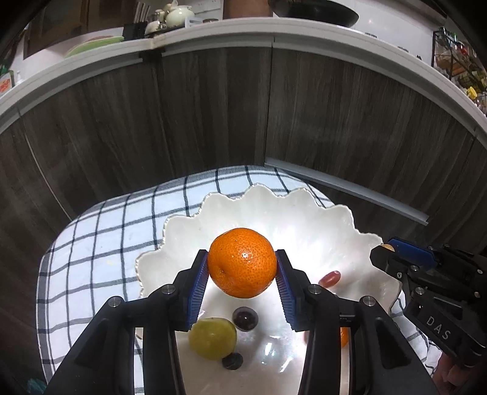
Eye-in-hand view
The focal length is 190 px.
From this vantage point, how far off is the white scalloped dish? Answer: 24.2 cm
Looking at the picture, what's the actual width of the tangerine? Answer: 4.0 cm
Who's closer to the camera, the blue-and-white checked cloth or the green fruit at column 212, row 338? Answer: The green fruit
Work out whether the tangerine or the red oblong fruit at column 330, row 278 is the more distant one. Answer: The red oblong fruit
